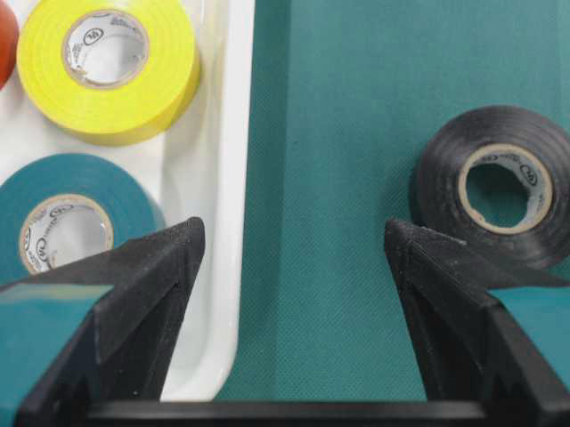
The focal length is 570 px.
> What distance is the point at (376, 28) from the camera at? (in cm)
The range from the camera to the point at (376, 28) is 25.9 centimeters.
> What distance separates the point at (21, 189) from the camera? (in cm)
The distance from the camera to the point at (21, 189) is 22.3 centimeters.
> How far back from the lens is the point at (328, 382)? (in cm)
The point at (328, 382) is at a depth of 22.7 centimeters.
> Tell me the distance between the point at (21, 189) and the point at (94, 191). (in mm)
Taking depth into account, the point at (21, 189) and the point at (94, 191) are 29 millimeters apart.
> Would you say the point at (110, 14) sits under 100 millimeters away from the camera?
no
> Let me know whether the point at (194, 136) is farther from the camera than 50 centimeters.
no
